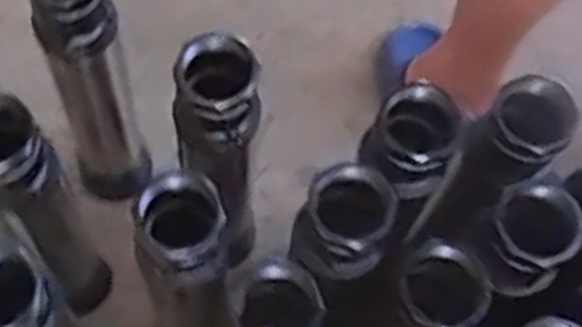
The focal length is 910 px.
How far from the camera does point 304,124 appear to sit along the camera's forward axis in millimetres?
961

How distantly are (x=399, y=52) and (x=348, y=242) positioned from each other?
0.47 metres

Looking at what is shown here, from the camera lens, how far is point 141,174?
3.105 ft

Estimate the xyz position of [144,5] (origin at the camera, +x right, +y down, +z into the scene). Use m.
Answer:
(-0.169, -0.181, 1.035)

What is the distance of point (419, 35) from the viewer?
1.00 m

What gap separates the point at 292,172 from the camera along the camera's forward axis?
95.4cm

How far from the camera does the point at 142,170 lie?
944 mm

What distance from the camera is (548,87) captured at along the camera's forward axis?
0.62 metres

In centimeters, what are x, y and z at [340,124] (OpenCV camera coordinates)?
(5.3, -4.2, 97.7)

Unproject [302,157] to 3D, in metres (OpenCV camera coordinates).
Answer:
(0.011, -0.007, 0.961)

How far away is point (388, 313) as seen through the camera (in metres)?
0.87

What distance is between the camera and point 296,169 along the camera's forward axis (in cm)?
95.6

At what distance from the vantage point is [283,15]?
1.05m
